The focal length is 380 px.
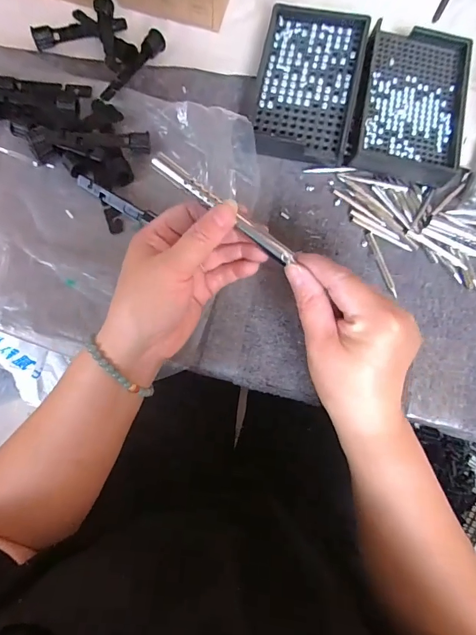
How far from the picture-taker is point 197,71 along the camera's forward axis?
0.377 m

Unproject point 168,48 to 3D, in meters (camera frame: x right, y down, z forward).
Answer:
(-0.067, -0.253, 0.373)

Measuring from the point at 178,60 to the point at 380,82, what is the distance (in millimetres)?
187

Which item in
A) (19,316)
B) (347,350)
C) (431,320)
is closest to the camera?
(347,350)

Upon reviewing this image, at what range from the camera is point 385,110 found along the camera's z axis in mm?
357

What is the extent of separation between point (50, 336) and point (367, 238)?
0.945ft

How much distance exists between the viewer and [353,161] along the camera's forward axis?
13.78 inches

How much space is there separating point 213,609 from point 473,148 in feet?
1.745

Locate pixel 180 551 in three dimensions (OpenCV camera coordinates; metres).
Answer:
(-0.067, 0.276, 0.430)

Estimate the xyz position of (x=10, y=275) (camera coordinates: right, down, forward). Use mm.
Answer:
(-190, -35, 311)

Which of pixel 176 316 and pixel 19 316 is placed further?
pixel 19 316

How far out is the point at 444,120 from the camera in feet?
1.182

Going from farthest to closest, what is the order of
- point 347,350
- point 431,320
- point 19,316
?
point 431,320 > point 19,316 > point 347,350

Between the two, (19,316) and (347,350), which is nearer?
(347,350)

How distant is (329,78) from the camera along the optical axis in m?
0.362

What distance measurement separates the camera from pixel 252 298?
332 millimetres

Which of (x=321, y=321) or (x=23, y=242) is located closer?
(x=321, y=321)

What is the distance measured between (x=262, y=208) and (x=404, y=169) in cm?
13.0

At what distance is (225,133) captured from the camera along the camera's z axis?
0.993 ft

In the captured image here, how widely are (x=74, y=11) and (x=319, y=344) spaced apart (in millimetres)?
395

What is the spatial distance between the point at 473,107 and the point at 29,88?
16.18 inches

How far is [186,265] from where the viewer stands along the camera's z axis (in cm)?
23.7

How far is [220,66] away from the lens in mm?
381
